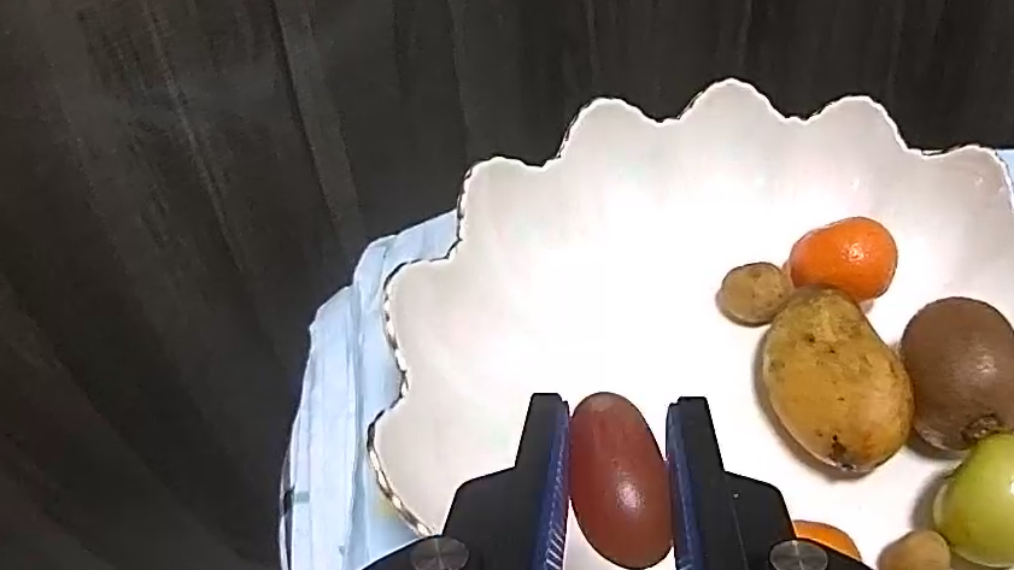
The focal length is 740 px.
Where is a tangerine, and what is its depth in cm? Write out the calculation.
Location: (844, 256)
Endpoints: (797, 241), (896, 270)
Size in the image = √((896 − 797)² + (270 − 241)²) = 103 px
Actual size ≈ 4.4 cm
Distance from the camera = focal length × actual size / size in the image = 740 × 4.4 / 103 = 31.6 cm
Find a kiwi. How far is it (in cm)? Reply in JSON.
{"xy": [967, 372], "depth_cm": 24.0}
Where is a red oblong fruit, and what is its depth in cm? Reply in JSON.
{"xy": [617, 479], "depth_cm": 11.4}
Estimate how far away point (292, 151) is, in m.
0.377
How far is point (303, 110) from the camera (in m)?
0.371
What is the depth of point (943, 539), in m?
0.222
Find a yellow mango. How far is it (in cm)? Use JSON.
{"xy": [834, 378], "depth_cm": 25.1}
